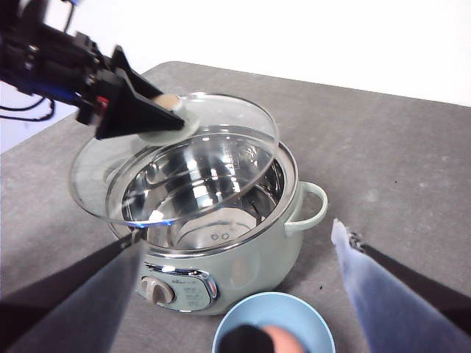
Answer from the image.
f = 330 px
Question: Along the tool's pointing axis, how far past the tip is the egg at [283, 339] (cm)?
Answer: approximately 16.5 centimetres

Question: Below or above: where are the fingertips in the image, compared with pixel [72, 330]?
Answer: above

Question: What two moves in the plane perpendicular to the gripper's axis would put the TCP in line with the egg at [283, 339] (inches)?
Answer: 1.9 inches right / 9.2 inches down

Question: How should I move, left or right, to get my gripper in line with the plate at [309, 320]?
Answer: right

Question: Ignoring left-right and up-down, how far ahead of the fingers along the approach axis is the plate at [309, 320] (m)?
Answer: approximately 0.163 metres

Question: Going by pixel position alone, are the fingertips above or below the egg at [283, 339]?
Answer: above

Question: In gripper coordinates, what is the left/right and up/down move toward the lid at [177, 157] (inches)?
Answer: 3.6 inches left / 3.0 inches down

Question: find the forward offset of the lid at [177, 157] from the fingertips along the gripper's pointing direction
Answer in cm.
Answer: approximately 33.9 centimetres

